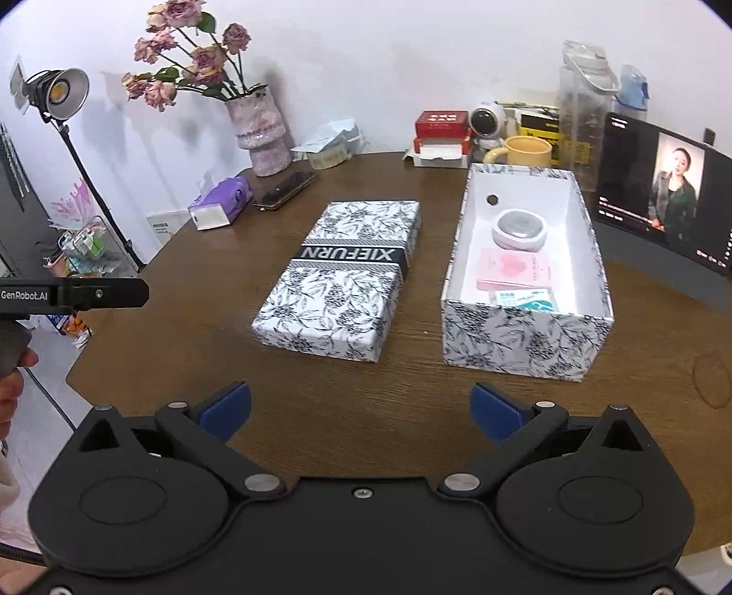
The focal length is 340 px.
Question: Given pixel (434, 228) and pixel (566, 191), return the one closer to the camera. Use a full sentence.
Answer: Comparing how far pixel (434, 228) and pixel (566, 191) are from the camera, the nearer is pixel (566, 191).

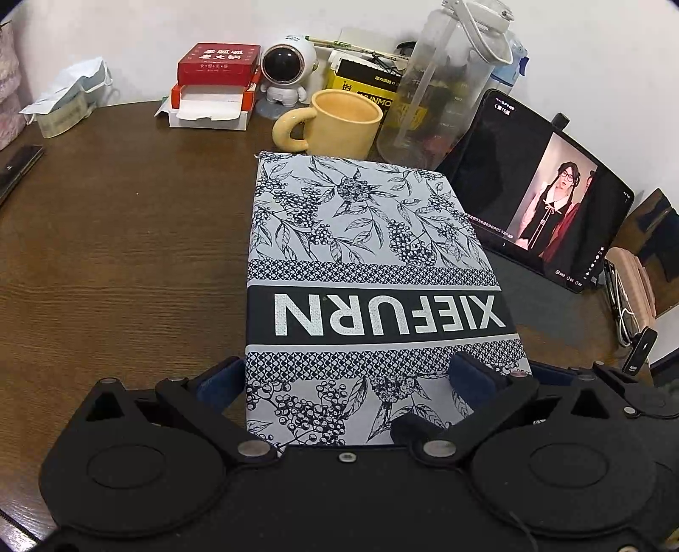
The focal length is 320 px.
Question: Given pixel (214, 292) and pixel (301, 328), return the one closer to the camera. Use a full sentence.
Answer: Comparing how far pixel (214, 292) and pixel (301, 328) are from the camera, the nearer is pixel (301, 328).

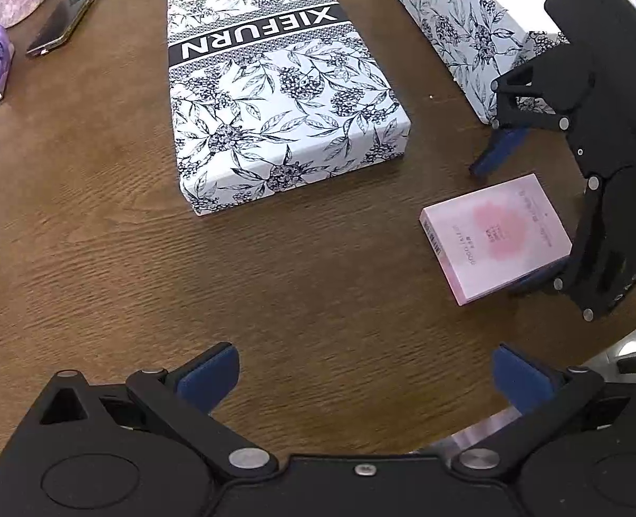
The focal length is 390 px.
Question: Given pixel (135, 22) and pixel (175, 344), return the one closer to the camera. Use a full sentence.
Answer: Comparing how far pixel (135, 22) and pixel (175, 344) are from the camera, the nearer is pixel (175, 344).

